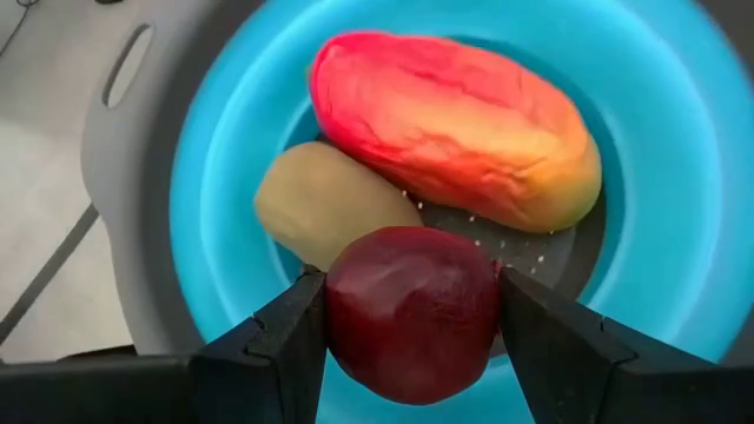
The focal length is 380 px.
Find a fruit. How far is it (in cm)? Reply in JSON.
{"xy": [441, 113], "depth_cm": 12.8}
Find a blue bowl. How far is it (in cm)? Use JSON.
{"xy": [637, 54], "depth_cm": 12.1}
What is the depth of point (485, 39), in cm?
15.6
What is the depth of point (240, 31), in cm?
14.5
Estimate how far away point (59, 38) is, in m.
1.75
